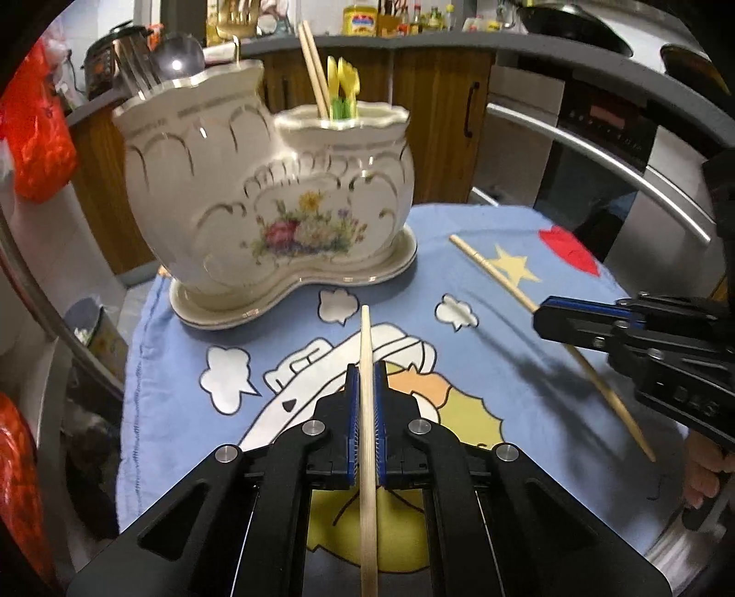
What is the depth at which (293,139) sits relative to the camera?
0.399 ft

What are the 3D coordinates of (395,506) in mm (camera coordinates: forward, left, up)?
(108, -13, -95)

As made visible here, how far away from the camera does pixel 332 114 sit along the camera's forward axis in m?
0.156

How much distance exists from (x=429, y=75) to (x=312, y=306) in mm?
809

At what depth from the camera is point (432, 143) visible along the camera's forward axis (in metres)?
0.735

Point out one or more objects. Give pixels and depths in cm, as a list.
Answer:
- cream floral ceramic holder [276, 197]: 12.8 cm
- wooden chopstick [365, 331]: 14.9 cm

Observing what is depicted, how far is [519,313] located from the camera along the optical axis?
19.1 cm

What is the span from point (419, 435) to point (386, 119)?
0.140 meters

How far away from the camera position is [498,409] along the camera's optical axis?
5.61 inches

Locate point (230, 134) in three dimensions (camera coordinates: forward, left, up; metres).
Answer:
(0.097, 0.060, 0.074)

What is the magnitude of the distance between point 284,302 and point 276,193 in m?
0.085

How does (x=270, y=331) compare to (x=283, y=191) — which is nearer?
(x=283, y=191)

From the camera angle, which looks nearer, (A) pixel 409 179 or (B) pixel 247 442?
(B) pixel 247 442

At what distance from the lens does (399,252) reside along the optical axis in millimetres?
202

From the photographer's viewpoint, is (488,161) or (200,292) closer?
(200,292)

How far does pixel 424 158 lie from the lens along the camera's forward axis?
802 millimetres

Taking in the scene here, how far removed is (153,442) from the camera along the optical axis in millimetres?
112

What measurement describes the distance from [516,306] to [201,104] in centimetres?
23.2
